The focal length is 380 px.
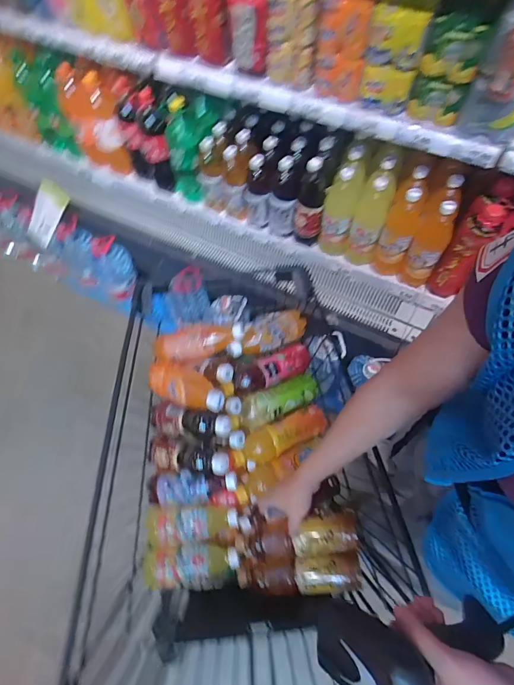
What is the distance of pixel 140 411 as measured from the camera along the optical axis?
1.397 m

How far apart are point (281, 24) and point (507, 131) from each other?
51.2cm

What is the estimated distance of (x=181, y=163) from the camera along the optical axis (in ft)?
4.036

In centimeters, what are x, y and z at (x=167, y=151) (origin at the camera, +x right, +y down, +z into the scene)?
(-28.4, -60.9, 121.5)

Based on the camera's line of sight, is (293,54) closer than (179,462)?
No

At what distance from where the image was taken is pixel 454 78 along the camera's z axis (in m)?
0.735

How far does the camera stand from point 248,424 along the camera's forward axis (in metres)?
0.778

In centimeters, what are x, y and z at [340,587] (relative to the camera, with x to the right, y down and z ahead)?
(14.0, 40.8, 63.7)

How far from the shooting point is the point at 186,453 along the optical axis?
73.3 centimetres

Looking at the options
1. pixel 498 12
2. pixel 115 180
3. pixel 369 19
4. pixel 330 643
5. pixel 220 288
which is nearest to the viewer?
pixel 330 643

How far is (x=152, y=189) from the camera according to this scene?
4.498 feet

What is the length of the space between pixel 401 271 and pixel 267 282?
0.408 m

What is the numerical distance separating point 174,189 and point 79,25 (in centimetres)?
49.2

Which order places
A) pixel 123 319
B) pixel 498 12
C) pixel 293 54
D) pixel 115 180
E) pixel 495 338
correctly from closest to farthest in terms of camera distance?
pixel 495 338, pixel 498 12, pixel 293 54, pixel 115 180, pixel 123 319

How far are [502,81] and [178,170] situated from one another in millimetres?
911

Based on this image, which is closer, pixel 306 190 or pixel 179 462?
pixel 179 462

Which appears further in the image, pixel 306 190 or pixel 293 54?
pixel 306 190

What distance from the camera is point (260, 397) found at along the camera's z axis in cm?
78.9

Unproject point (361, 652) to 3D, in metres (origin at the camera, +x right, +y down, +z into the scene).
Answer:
(0.088, 0.262, 0.323)

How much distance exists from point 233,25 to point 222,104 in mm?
278

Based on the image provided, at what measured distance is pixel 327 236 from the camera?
1.124 meters

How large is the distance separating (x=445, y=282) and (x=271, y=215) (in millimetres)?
536

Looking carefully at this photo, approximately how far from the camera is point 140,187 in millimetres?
1393
